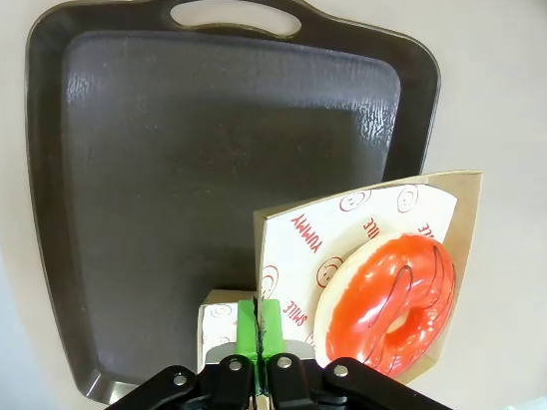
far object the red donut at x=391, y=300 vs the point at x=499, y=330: point at x=499, y=330
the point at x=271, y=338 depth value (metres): 0.11
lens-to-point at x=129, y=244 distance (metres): 0.28
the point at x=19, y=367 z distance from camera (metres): 0.34
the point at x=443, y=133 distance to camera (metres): 0.27
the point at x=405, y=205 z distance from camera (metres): 0.16
